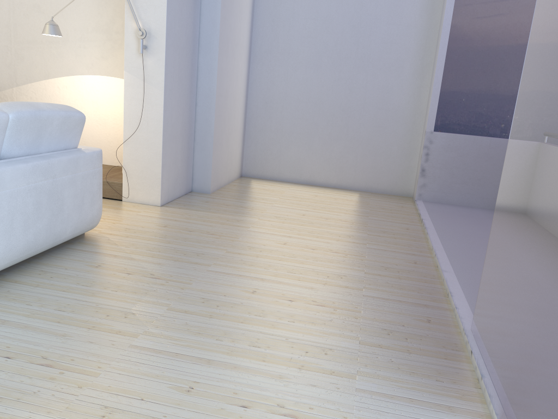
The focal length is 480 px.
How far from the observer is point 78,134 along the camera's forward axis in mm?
2999

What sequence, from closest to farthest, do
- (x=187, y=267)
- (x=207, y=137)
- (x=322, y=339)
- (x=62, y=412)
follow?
(x=62, y=412), (x=322, y=339), (x=187, y=267), (x=207, y=137)

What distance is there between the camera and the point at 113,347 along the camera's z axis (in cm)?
190

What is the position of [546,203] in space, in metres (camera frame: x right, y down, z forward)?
(0.85, -0.02, 1.53)

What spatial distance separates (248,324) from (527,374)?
1141mm

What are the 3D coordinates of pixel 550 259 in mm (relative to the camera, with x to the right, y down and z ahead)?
(808, 150, 1437)

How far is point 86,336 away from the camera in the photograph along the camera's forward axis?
1.97 metres

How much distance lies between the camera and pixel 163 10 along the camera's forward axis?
374 cm

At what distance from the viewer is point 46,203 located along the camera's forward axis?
261cm

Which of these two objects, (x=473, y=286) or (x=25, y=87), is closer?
(x=473, y=286)

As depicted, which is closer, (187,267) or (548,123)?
(548,123)

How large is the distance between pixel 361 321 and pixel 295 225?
167 cm

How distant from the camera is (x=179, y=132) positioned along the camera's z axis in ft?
14.1

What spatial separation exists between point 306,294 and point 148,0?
8.68 feet

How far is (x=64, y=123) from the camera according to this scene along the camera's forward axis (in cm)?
281

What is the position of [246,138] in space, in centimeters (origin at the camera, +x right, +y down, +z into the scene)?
(-39, -84, 578)

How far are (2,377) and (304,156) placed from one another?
4384mm

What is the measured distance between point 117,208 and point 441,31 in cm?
353

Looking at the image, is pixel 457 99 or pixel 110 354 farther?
pixel 457 99

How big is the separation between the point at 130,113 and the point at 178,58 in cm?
62

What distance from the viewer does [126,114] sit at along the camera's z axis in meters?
3.99

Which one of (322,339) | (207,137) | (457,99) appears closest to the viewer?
(322,339)

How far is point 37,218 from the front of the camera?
2.57 m
